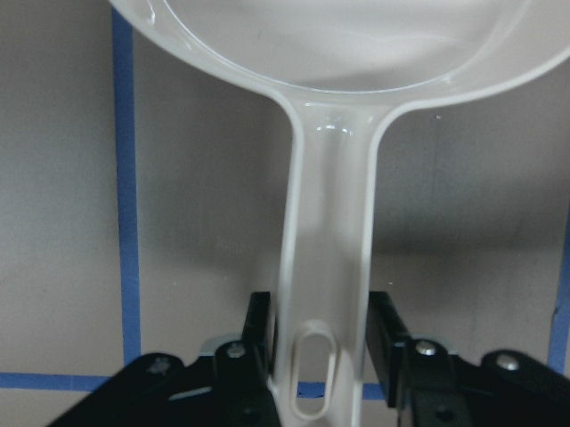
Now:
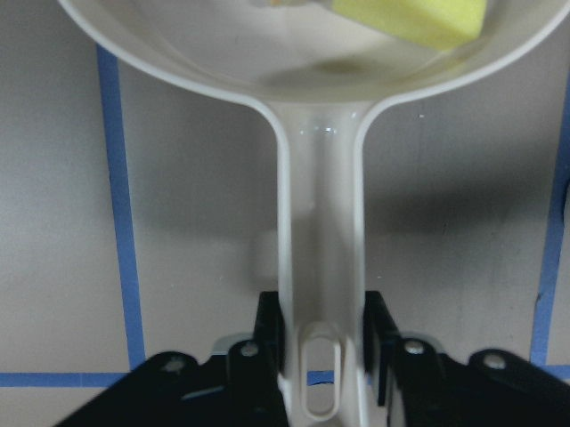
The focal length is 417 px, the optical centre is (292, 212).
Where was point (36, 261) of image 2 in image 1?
[34, 253]
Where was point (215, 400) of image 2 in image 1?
on the gripper
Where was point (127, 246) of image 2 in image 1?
[130, 241]
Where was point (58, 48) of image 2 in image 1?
[73, 34]
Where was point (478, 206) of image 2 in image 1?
[494, 213]
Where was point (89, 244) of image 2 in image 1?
[90, 237]
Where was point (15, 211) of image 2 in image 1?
[16, 199]
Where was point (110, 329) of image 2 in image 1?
[107, 329]
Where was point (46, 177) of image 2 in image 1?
[51, 165]
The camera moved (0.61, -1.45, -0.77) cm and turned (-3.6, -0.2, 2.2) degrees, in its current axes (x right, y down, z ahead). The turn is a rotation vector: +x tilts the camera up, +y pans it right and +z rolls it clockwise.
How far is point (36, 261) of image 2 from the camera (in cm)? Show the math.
In image 1: (34, 253)
Lens distortion: small
Corrected for the turn = (34, 253) rotated by (3.6, 0.2, -2.2) degrees = (39, 236)
Disparity in y = 236 - 261 = -25 px
Pixels from centre = 236 - 212 = 24 px
Depth = (focal length × move down - pixels from centre × move ahead) / disparity = (417 × (-1.45) - 24 × (-0.77)) / (-25) = (-604.65 - (-18.48)) / (-25) = -586.17 / (-25) = 23.4 cm
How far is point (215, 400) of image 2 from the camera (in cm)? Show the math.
In image 1: it moves with the camera, so can't triangulate
Depth by eye ≈ 10.0 cm
